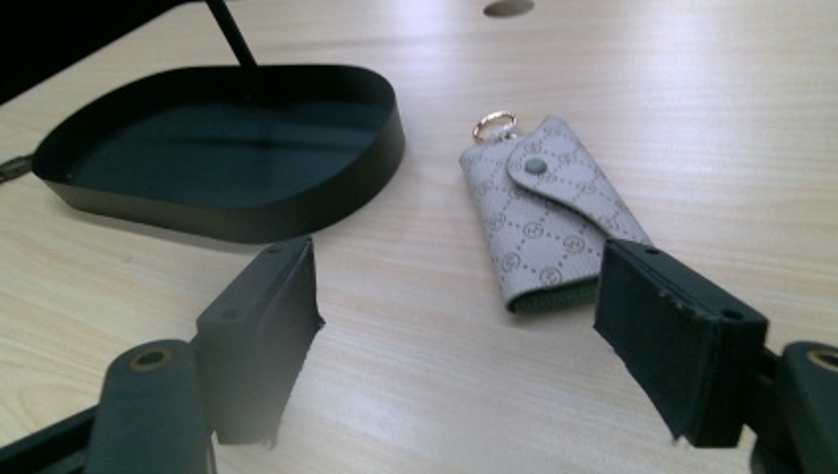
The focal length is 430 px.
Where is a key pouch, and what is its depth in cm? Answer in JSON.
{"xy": [550, 206], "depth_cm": 19.3}
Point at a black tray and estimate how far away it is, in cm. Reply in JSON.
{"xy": [236, 153], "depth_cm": 31.6}
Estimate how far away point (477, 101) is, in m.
0.31
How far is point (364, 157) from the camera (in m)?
0.24
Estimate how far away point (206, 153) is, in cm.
32.5
